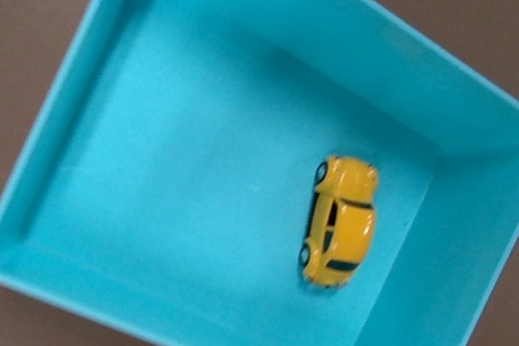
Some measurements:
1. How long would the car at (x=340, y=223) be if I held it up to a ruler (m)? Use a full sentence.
Physically, the car at (x=340, y=223) is about 0.106 meters in length.
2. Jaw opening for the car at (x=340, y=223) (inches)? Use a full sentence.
The car at (x=340, y=223) has a width of 2.0 inches.
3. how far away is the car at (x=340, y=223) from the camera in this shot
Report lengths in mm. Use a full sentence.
From the viewpoint of this photo, the car at (x=340, y=223) is 386 millimeters away.
